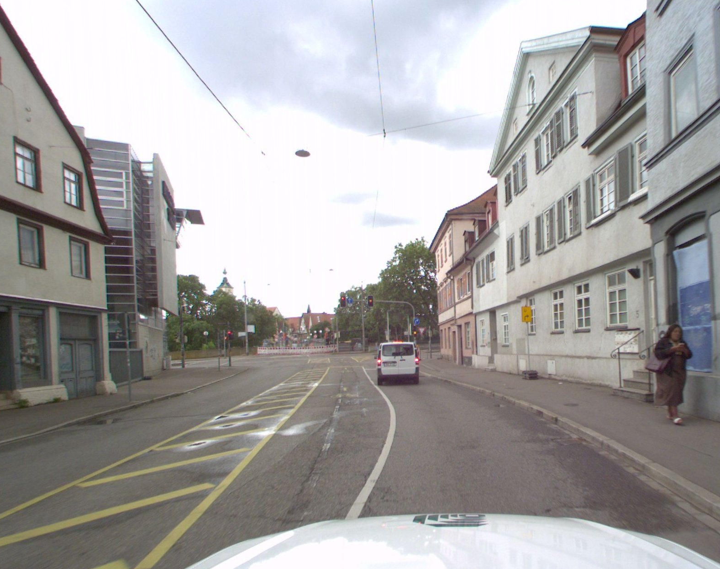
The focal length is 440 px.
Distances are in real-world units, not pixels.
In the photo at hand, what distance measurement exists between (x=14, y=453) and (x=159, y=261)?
2776cm

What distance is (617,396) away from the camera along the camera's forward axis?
9622mm

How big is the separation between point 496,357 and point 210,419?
15.9 meters

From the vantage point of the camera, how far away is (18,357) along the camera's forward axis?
17.1 m

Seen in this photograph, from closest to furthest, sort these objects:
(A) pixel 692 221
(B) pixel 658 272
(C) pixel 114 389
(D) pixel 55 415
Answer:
(A) pixel 692 221
(B) pixel 658 272
(D) pixel 55 415
(C) pixel 114 389

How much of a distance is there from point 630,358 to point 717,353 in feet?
16.5

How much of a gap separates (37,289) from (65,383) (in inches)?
145

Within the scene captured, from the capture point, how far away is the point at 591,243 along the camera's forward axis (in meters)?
12.7

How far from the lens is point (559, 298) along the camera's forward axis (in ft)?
51.4

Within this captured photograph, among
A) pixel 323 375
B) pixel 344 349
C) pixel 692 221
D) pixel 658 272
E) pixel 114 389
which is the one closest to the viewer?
pixel 692 221

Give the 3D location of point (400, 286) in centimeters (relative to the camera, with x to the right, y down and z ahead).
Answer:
(641, 38, 6621)

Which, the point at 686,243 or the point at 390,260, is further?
the point at 390,260

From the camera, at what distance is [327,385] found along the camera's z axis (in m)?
20.6

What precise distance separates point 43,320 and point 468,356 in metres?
22.2

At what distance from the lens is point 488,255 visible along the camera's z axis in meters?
24.5

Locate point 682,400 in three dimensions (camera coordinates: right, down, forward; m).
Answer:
(5.65, 1.95, 6.68)

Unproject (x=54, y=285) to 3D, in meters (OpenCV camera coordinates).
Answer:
(-10.95, 0.22, 19.02)

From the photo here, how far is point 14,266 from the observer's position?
17.5 meters

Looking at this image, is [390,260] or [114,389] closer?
[114,389]

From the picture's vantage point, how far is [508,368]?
20.7 m

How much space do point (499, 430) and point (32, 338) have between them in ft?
57.2

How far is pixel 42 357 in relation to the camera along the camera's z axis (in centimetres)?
1824

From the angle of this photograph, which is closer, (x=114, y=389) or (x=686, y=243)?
(x=686, y=243)
